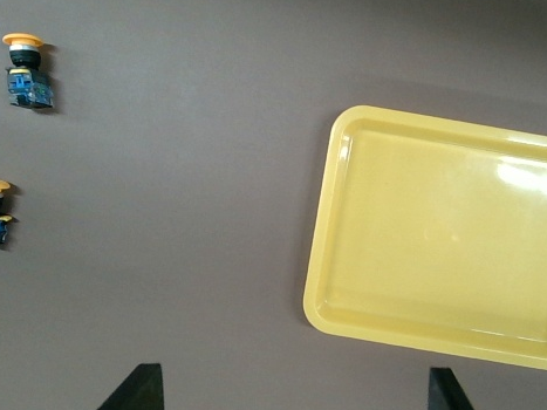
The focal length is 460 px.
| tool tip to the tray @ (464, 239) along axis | 37.6 cm. |
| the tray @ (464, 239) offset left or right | 17.5 cm to the right. |
